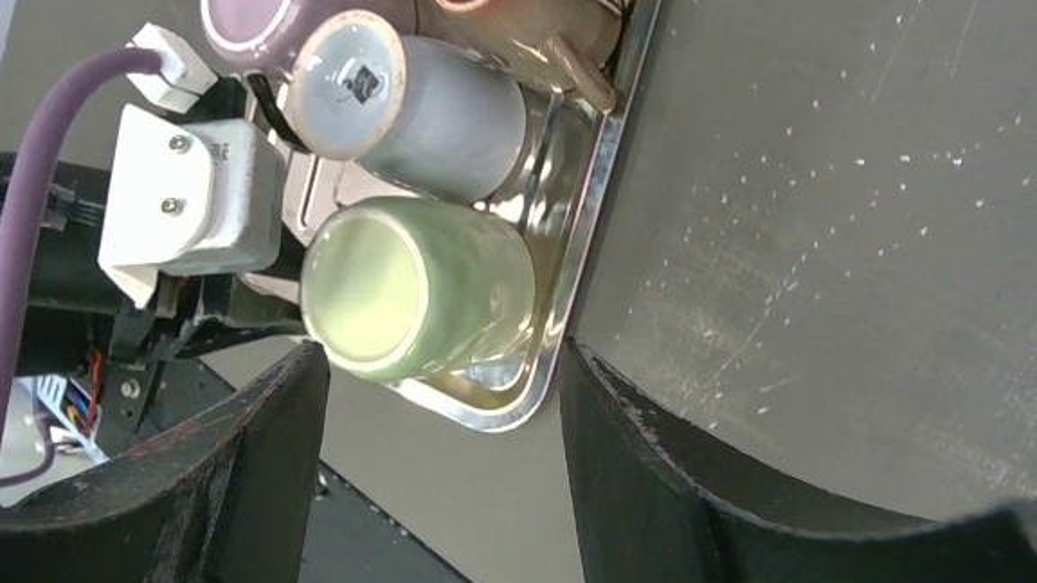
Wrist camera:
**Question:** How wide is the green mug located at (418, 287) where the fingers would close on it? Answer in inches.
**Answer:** Approx. 3.1 in.

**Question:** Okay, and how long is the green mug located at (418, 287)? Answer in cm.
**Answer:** Approx. 11.3 cm.

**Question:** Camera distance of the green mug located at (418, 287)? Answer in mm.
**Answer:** Approx. 300 mm.

